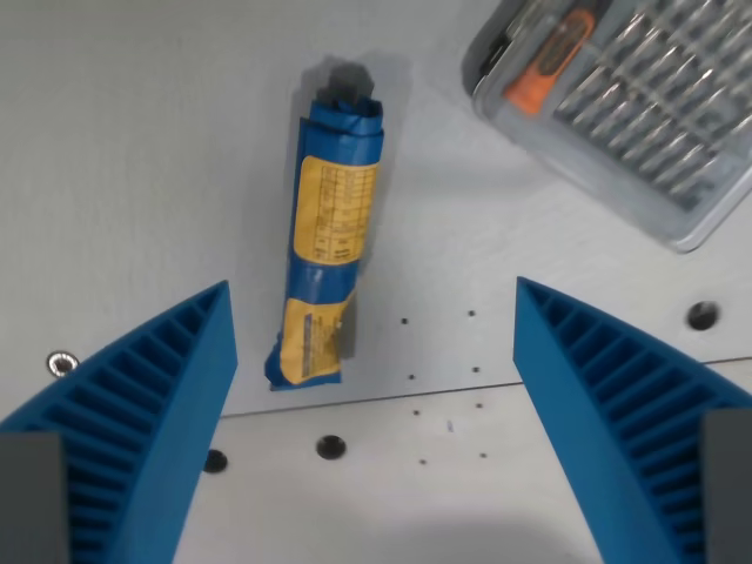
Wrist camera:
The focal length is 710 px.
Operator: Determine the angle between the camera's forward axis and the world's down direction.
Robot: 27 deg
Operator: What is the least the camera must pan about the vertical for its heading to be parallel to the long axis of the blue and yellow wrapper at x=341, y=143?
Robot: 12 deg
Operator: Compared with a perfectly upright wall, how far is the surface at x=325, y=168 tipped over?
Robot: 69 deg
